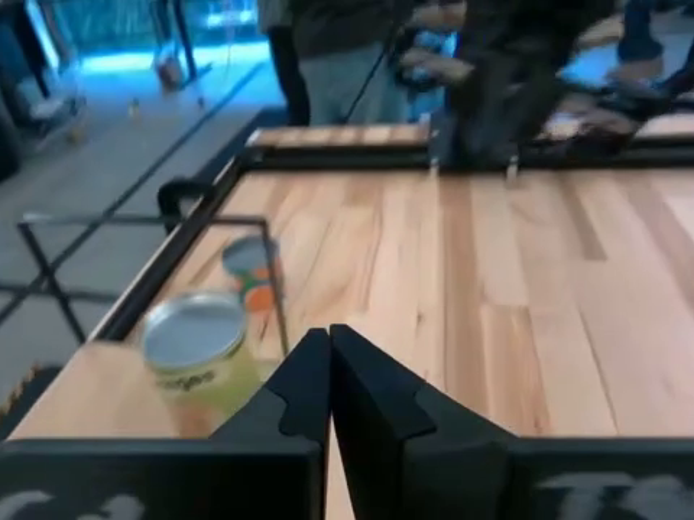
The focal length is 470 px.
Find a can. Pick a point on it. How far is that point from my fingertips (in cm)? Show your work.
Where the fingertips would meet: at (325, 347), depth ≈ 11.0 cm
Can: at (195, 351), depth ≈ 26.8 cm
Forward = object depth − fingertip depth = 26.8 − 11.0 = 15.8 cm
Right of the fingertips ≈ -5.9 cm
Down from the fingertips ≈ 3.0 cm
Total distance = √(forward² + right² + down²) = √(15.8² + (-5.9)² + 3.0²) = 17.1 cm
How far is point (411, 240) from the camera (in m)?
0.569
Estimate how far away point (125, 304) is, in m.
0.520
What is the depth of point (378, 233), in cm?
59.3
